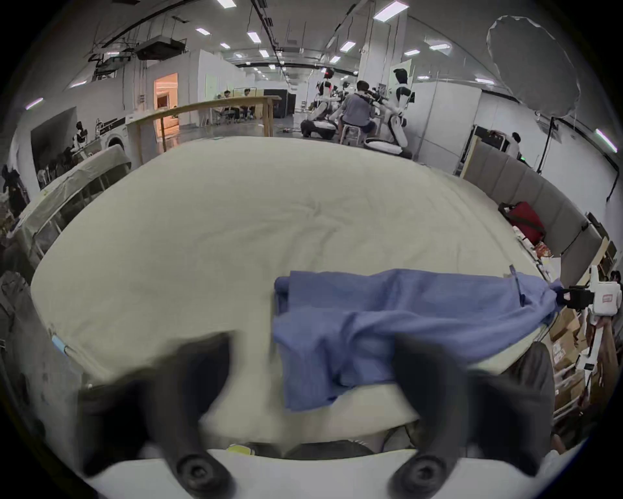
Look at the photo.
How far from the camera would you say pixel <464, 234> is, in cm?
Approximately 36.6 cm.

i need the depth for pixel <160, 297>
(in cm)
Pixel <160, 297> sits about 16.6 cm away.

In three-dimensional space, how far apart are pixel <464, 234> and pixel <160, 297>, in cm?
It comes to 61.2 cm.

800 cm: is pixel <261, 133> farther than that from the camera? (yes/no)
No

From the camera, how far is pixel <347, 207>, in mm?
Roughly 362 mm from the viewpoint.

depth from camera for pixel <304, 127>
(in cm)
It's roughly 311.3 cm from the lens.

